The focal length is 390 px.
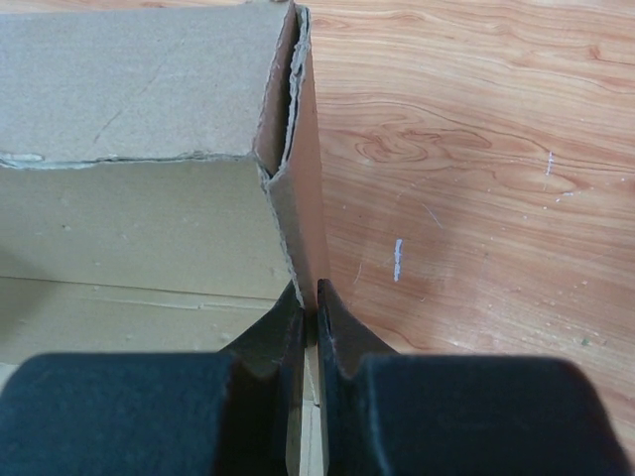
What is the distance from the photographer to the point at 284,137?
86 mm

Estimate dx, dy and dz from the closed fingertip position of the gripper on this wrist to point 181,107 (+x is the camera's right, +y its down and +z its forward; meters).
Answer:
(-0.023, -0.048, -0.064)

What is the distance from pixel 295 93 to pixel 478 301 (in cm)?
18.1

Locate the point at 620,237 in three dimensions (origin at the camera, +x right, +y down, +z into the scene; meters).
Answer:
(0.166, 0.001, 0.207)

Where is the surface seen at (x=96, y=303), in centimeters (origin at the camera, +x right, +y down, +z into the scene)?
(-14.7, 4.6, 25.8)

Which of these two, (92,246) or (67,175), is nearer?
(67,175)

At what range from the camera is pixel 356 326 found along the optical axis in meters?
0.098

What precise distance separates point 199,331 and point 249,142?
0.202 metres

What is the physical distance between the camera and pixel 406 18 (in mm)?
259

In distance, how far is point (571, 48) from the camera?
22.7 centimetres

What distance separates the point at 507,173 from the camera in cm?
22.8

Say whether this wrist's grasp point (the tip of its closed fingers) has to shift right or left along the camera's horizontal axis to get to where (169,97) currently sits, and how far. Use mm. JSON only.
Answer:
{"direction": "left", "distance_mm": 27}

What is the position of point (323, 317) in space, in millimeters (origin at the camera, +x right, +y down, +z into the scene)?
(2, 22, 104)

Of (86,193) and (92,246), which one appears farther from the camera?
(92,246)

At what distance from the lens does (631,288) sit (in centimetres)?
20.2

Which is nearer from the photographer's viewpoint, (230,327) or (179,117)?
(179,117)

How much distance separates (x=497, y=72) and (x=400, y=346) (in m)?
0.179

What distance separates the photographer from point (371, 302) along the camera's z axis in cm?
23.9

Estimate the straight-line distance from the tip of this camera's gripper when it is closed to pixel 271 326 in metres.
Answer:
0.052

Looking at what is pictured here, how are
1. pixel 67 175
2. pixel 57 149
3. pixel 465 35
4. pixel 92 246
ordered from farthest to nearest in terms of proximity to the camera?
pixel 465 35, pixel 92 246, pixel 67 175, pixel 57 149

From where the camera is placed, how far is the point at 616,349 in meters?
0.200

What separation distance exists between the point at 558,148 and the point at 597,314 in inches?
3.75

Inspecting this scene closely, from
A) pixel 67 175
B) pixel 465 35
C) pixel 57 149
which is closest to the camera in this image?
pixel 57 149

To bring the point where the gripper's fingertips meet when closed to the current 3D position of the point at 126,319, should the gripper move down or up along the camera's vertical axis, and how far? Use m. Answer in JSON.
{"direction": "down", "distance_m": 0.037}

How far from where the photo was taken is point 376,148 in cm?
25.2

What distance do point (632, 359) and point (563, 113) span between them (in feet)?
0.457
